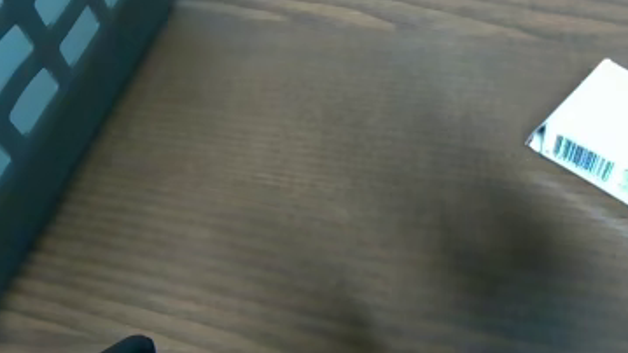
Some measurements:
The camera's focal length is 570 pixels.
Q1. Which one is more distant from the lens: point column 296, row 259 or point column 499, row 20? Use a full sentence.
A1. Of the pair point column 296, row 259 and point column 499, row 20, the one farther out is point column 499, row 20.

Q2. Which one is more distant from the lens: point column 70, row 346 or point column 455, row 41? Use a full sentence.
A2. Of the pair point column 70, row 346 and point column 455, row 41, the one farther out is point column 455, row 41.

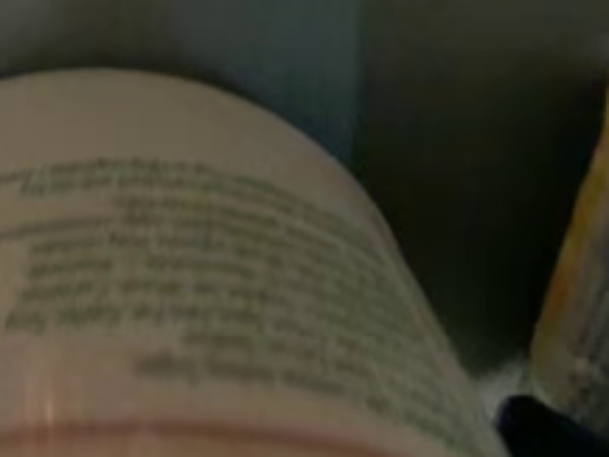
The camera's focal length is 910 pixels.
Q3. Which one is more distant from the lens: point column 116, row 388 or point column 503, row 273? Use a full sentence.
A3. Of the pair point column 116, row 388 and point column 503, row 273, the one farther out is point column 503, row 273.

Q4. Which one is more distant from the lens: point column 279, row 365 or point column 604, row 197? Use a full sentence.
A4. Of the pair point column 279, row 365 and point column 604, row 197, the one farther out is point column 604, row 197.

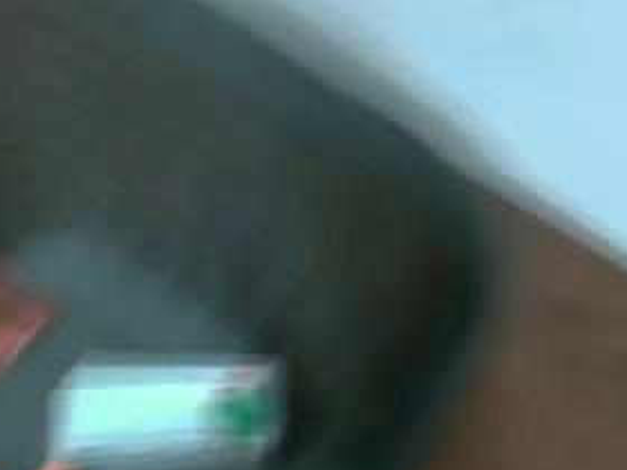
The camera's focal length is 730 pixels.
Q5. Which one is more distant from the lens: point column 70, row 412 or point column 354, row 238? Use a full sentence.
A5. Of the pair point column 70, row 412 and point column 354, row 238, the one farther out is point column 70, row 412.

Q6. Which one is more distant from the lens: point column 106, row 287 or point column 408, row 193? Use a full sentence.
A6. Of the pair point column 106, row 287 and point column 408, row 193, the one farther out is point column 106, row 287.

